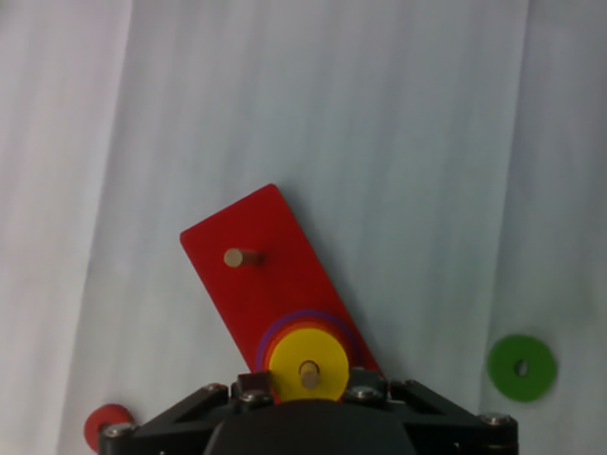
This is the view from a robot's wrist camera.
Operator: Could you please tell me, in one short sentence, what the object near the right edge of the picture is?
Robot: It is a green disc with a hole in its centre.
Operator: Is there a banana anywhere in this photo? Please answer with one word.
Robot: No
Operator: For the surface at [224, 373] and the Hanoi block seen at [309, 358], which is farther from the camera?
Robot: The surface at [224, 373]
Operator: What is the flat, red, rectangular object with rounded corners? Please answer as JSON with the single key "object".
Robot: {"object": "base board with upright wooden pegs"}
